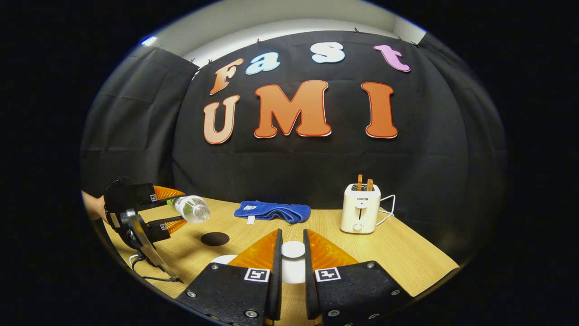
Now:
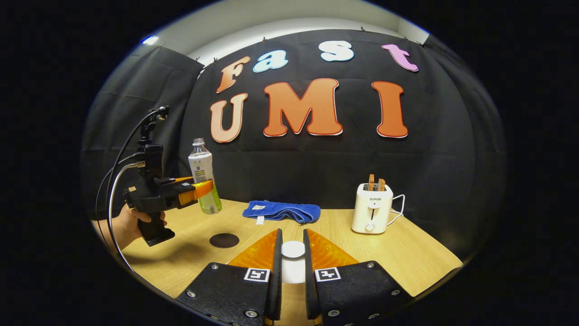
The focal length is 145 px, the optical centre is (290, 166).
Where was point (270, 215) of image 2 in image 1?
[261, 215]
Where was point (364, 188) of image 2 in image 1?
[353, 188]
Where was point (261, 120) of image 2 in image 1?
[252, 121]
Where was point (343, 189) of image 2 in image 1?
[332, 190]
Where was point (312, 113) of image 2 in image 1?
[302, 114]
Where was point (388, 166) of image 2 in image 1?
[377, 166]
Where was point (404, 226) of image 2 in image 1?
[394, 226]
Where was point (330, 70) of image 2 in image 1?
[320, 72]
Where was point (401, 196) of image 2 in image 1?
[392, 196]
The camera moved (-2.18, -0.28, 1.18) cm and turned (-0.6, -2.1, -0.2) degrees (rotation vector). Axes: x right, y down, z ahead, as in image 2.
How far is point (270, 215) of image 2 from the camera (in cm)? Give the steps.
Same point in image 1: (261, 215)
Lens distortion: too large to triangulate
Estimated depth ≈ 57.5 cm
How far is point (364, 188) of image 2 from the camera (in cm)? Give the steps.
Same point in image 1: (353, 188)
Lens distortion: too large to triangulate
Estimated depth ≈ 47.9 cm
